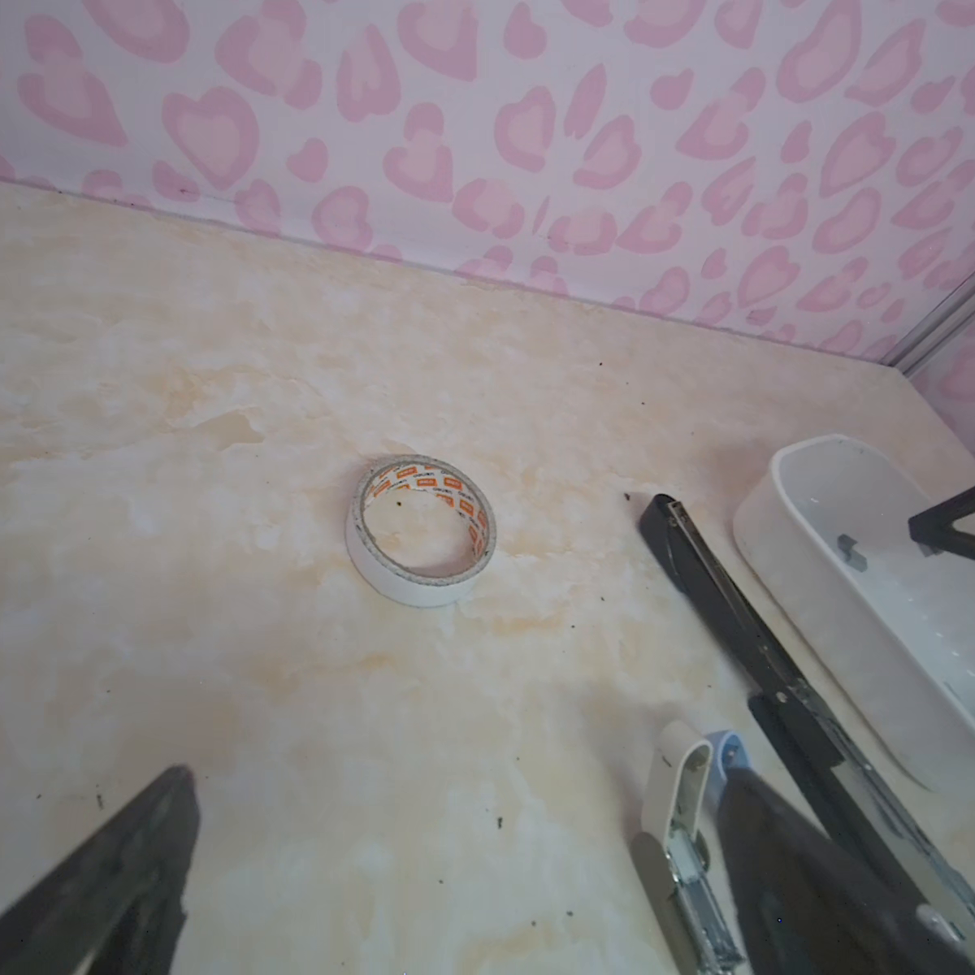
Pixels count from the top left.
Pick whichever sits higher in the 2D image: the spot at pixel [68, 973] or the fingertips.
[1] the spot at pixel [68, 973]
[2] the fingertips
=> 2
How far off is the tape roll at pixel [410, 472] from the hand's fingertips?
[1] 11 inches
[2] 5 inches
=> 1
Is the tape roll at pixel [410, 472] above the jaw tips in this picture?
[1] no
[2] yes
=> 2
